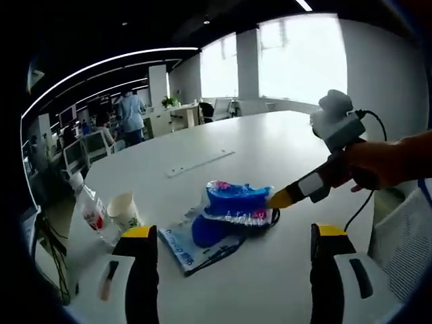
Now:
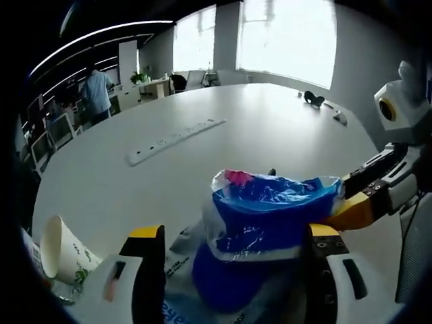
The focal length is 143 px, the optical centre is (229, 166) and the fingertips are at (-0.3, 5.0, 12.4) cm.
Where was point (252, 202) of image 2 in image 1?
[224, 193]
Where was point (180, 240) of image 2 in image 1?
[190, 212]
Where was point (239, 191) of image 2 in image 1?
[222, 190]
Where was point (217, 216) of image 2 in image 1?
[207, 198]
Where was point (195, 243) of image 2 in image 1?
[196, 214]
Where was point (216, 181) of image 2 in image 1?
[210, 184]
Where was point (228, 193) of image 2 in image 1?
[216, 190]
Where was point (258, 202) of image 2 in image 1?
[228, 194]
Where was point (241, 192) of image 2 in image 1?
[223, 191]
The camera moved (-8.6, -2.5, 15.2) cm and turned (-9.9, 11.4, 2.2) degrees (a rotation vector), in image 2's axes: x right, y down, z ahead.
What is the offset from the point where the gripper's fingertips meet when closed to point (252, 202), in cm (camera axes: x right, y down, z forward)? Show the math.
In image 1: (224, 193)
Lens distortion: small
With the camera's turn undone = (224, 193) rotated by (9.9, -11.4, -2.2) degrees = (196, 169)
Parallax in x = 196 - 252 = -56 px
Pixels from centre = 196 - 229 = -33 px
Depth = (focal length × move right - pixels from centre × move ahead) / parallax = (143 × (-8.6) - (-33) × 15.2) / (-56) = (-1229.8 - (-501.6)) / (-56) = -728.2 / (-56) = 13.0 cm
Right of the camera ≈ 2.2 cm
Down from the camera ≈ 3.4 cm
From the fingertips = (right, down, depth) - fingertips = (2.2, 3.4, 13.0) - (-0.3, 5.0, 12.4) = (2.5, -1.6, 0.6) cm
Is that point where the fingertips would close? maybe
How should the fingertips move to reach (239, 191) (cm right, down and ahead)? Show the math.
In image 1: (222, 190)
Lens distortion: small
With the camera's turn undone = (222, 190) rotated by (9.9, -11.4, -2.2) degrees = (194, 166)
Parallax in x = 194 - 239 = -45 px
Pixels from centre = 194 - 229 = -35 px
Depth = (focal length × move right - pixels from centre × move ahead) / parallax = (143 × (-8.6) - (-35) × 15.2) / (-45) = (-1229.8 - (-532)) / (-45) = -697.8 / (-45) = 15.5 cm
Right of the camera = (x - centre x) × depth / focal length = (239 - 229) × 15.5 / 143 = 1.1 cm
Down from the camera = (y - centre y) × depth / focal length = (191 - 166) × 15.5 / 143 = 2.7 cm
From the fingertips = (right, down, depth) - fingertips = (1.1, 2.7, 15.5) - (-0.3, 5.0, 12.4) = (1.4, -2.3, 3.1) cm
Is that point where the fingertips would close? no
